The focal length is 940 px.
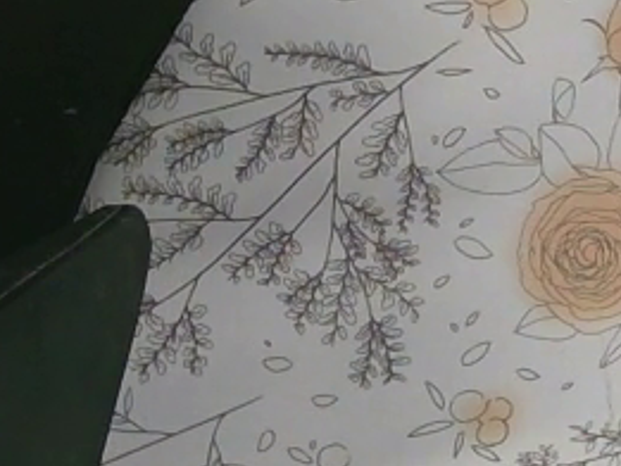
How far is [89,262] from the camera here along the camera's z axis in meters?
0.129

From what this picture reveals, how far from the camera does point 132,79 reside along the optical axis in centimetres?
21.4

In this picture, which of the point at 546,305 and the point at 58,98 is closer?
the point at 58,98

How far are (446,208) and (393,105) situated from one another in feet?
0.094

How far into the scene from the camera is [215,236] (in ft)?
0.763

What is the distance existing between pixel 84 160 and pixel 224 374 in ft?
0.211

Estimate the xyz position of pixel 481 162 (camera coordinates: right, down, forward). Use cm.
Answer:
(4.2, -1.7, 22.7)

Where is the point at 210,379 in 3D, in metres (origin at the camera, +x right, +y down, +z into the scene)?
(-0.024, 0.036, 0.242)

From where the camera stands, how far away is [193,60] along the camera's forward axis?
8.71 inches

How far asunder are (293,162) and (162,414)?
0.072 meters

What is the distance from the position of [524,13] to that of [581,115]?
29mm

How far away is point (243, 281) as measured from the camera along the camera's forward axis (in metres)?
0.235

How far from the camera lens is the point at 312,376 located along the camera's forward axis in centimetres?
24.2

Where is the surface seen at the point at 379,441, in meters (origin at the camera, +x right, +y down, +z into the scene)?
(0.018, 0.053, 0.246)

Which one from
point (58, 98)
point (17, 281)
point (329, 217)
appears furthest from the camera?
point (329, 217)

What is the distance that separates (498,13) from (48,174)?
0.363 feet

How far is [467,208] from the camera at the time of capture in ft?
0.756

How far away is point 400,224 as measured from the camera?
0.760 feet

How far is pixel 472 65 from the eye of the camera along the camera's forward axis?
0.221 metres

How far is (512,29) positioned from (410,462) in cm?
11.4

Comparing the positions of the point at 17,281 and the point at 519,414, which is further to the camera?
the point at 519,414

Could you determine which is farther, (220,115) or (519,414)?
(519,414)

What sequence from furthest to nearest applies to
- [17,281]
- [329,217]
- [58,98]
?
[329,217] > [58,98] > [17,281]
